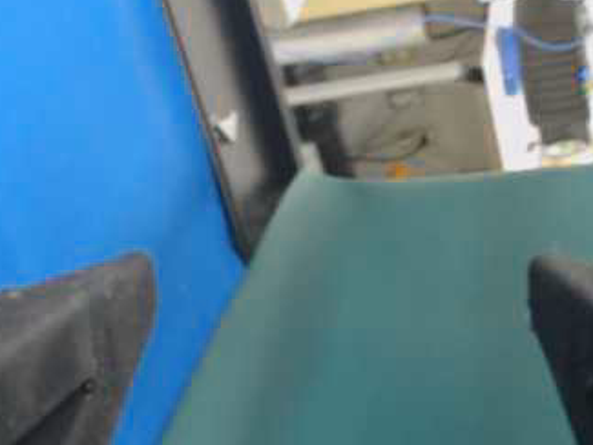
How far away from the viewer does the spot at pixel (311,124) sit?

3.253 m.

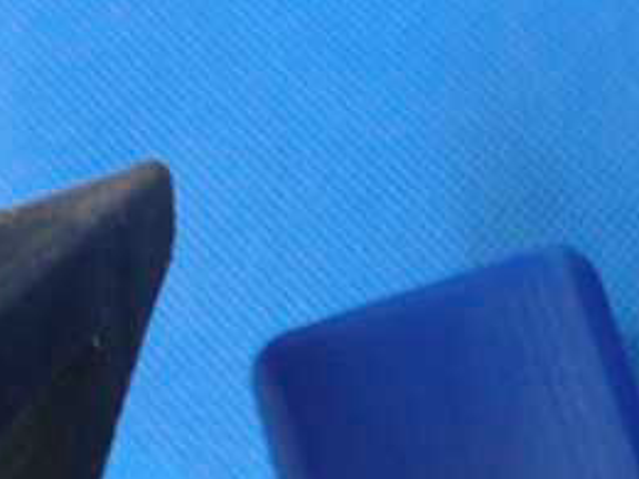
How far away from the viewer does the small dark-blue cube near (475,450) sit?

0.163 m.

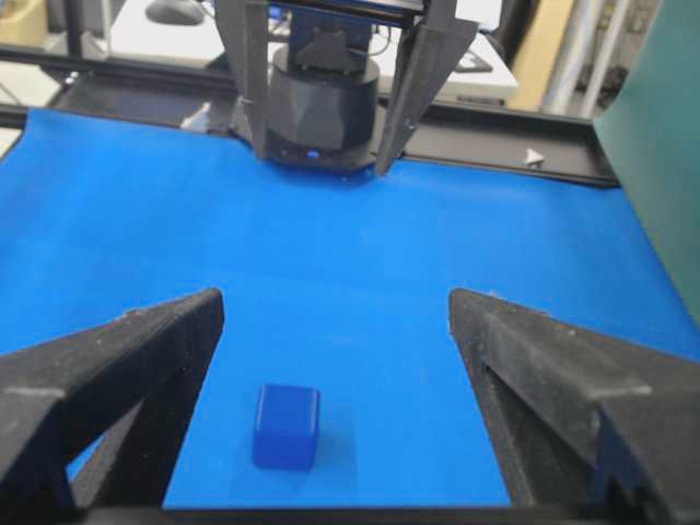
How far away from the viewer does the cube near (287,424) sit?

0.441 m.

